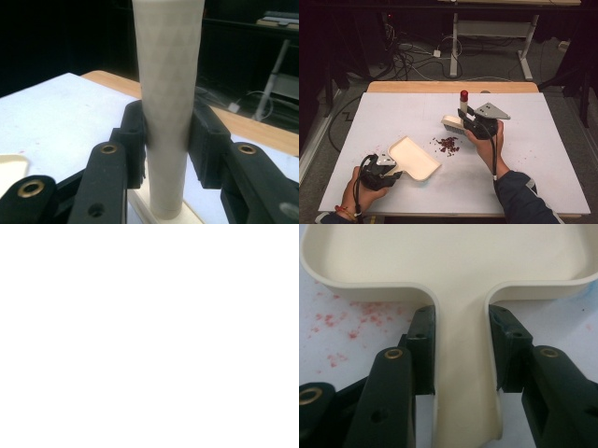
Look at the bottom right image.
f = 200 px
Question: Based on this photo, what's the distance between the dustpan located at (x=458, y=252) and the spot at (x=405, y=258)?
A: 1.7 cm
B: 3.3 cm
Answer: B: 3.3 cm

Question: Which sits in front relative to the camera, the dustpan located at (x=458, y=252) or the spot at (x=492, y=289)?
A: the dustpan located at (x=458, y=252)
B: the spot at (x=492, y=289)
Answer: B: the spot at (x=492, y=289)

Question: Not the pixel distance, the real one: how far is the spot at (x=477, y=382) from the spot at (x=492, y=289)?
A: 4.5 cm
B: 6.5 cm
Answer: A: 4.5 cm

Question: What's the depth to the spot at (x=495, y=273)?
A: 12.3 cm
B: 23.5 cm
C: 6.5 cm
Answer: A: 12.3 cm

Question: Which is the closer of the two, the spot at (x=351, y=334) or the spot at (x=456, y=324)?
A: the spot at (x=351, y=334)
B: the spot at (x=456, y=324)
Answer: B: the spot at (x=456, y=324)

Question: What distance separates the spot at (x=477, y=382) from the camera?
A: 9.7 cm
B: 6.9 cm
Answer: A: 9.7 cm

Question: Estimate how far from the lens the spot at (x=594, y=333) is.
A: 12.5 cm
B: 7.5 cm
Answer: A: 12.5 cm

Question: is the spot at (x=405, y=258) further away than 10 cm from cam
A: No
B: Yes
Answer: B: Yes

